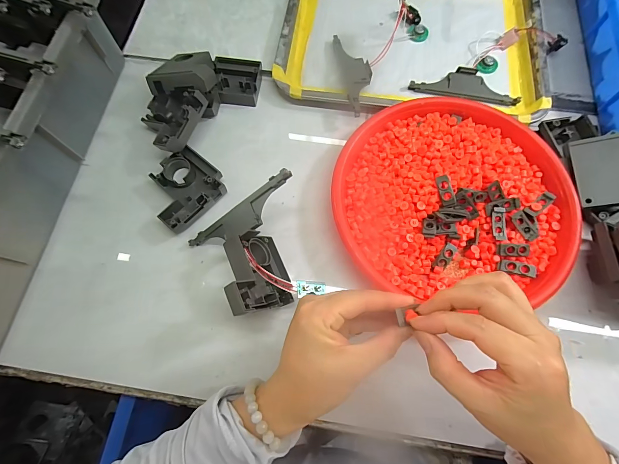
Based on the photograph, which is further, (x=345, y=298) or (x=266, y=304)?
(x=266, y=304)

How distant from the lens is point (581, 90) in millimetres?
408

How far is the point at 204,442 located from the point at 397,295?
17.2 centimetres

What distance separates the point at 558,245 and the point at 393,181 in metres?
0.18

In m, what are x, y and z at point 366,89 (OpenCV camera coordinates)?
(0.076, -0.188, 0.401)

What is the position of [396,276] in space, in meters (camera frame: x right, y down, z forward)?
(0.087, 0.044, 0.304)

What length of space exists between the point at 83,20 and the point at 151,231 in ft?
0.78

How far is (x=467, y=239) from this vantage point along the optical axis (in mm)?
327

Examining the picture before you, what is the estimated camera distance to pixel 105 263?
341 mm

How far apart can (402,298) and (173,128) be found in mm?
312

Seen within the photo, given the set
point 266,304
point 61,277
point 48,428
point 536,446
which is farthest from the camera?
point 48,428

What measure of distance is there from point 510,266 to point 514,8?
0.40 metres

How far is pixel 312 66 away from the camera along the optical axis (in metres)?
0.41

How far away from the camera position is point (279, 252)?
331 millimetres

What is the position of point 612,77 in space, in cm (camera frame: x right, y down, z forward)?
(37.0, -18.9, 37.1)

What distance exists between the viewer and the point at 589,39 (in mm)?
419

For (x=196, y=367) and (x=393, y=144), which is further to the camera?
(x=393, y=144)

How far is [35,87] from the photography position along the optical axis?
28.6 cm

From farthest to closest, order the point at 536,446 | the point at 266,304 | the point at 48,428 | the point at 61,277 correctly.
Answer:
the point at 48,428 → the point at 61,277 → the point at 266,304 → the point at 536,446

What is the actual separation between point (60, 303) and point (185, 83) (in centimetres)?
27.5

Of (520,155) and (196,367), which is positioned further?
(520,155)

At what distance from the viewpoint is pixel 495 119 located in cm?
36.0

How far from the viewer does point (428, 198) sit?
318mm
